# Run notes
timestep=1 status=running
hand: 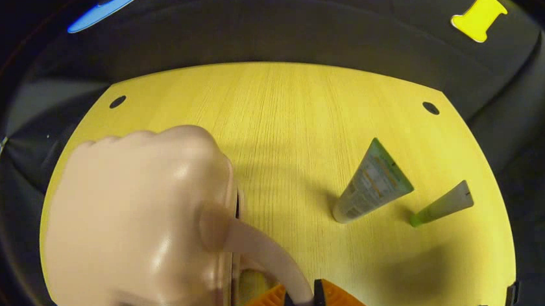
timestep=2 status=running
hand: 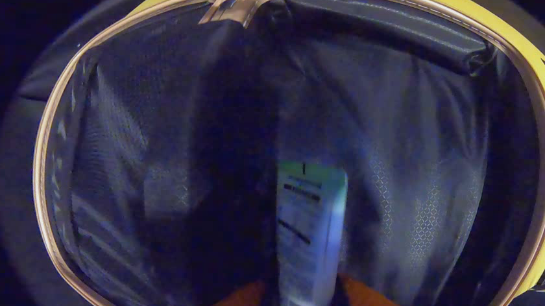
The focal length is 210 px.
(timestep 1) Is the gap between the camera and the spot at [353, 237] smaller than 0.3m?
Yes
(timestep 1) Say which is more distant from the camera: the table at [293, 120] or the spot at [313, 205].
The table at [293, 120]
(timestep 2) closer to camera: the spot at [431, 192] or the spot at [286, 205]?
The spot at [286, 205]
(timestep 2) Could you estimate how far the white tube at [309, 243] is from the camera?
0.077m
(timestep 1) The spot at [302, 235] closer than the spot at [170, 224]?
No
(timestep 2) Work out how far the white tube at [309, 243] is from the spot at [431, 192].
0.127m
